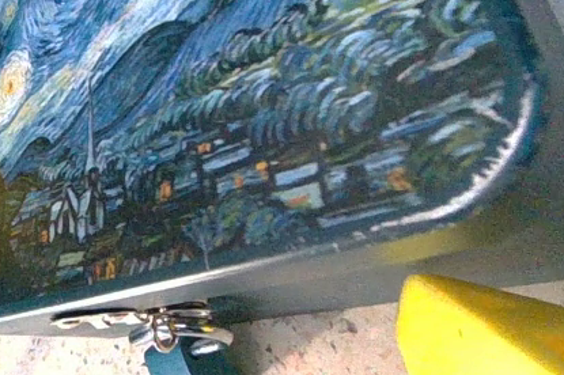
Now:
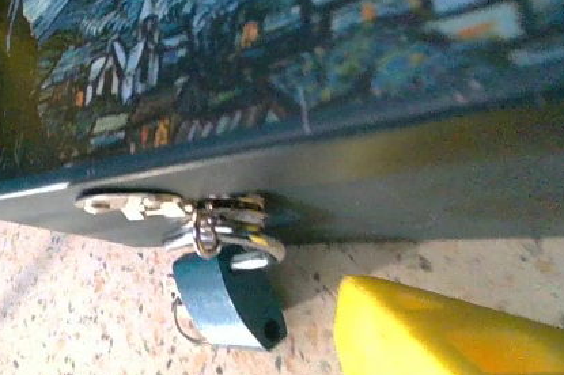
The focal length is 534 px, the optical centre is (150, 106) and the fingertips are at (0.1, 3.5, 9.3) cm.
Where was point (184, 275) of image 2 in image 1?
[154, 365]
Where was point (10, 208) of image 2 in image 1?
out of view
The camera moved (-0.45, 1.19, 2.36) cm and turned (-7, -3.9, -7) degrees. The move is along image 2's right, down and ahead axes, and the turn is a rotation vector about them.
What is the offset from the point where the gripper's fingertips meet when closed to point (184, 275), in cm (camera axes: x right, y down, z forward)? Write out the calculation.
In image 1: (154, 365)
Lens distortion: small
With the camera's turn undone = (154, 365) rotated by (7, 3.9, 7) degrees = (163, 290)
Parallax in x = 163 - 184 = -21 px
Pixels from centre = 163 - 150 = 13 px
Depth = (focal length * move right - pixels from centre * move ahead) / parallax = (534 * (-0.45) - 13 * 2.36) / (-21) = (-240.3 - 30.68) / (-21) = -270.98 / (-21) = 12.9 cm
Right of the camera = (x - centre x) * depth / focal length = (184 - 150) * 12.9 / 534 = 0.8 cm
Down from the camera = (y - centre y) * depth / focal length = (275 - 106) * 12.9 / 534 = 4.1 cm
From the fingertips = (right, down, depth) - fingertips = (0.8, 4.1, 12.9) - (0.1, 3.5, 9.3) = (0.7, 0.6, 3.6) cm
Is that point where the fingertips would close? no
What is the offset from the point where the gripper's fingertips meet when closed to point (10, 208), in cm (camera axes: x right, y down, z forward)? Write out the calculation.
In image 1: out of view, so can't triangulate
Depth ~ 11.0 cm
Right of the camera = (x - centre x) * depth / focal length = (10 - 150) * 11.0 / 534 = -2.9 cm
Down from the camera = (y - centre y) * depth / focal length = (208 - 106) * 11.0 / 534 = 2.1 cm
From the fingertips = (right, down, depth) - fingertips = (-2.9, 2.1, 11.0) - (0.1, 3.5, 9.3) = (-3.0, -1.4, 1.7) cm
Is that point where the fingertips would close? no
